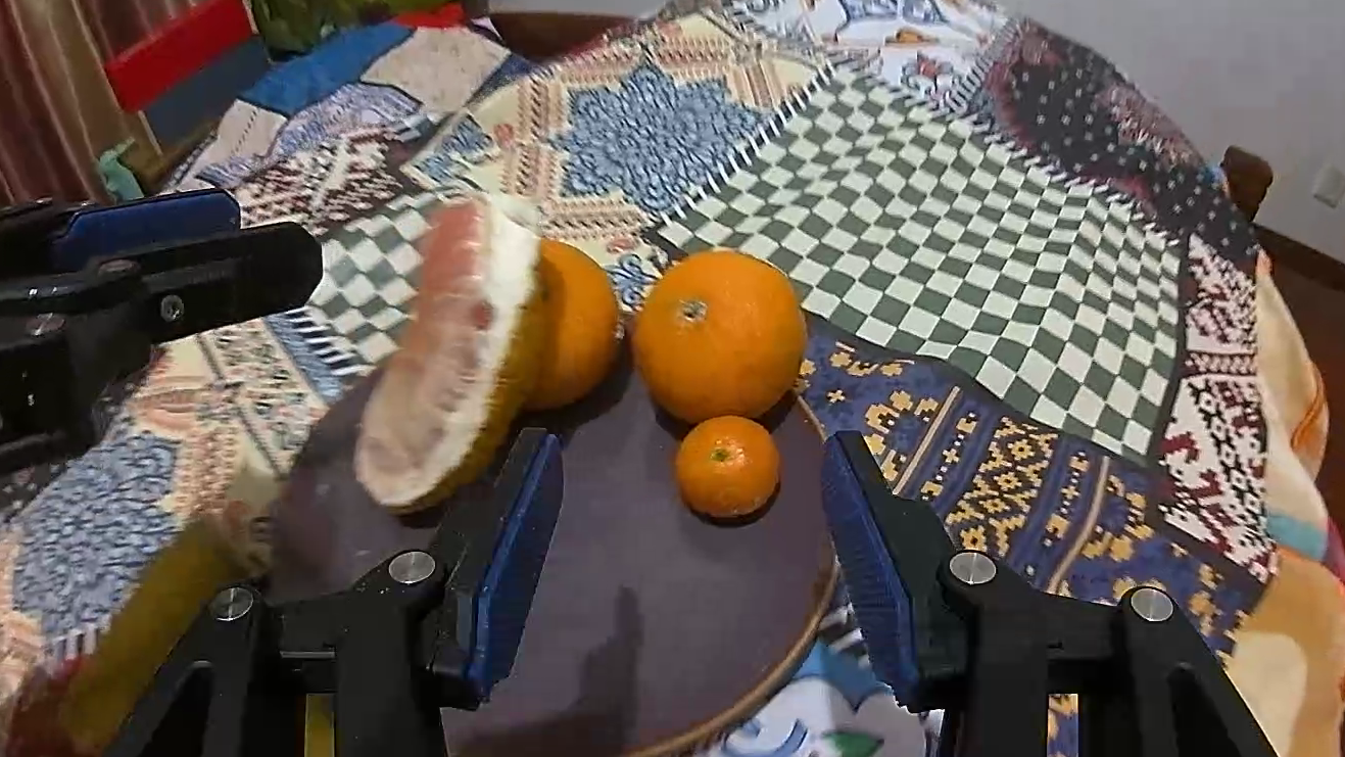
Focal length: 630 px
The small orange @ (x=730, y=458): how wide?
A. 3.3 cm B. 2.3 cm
A
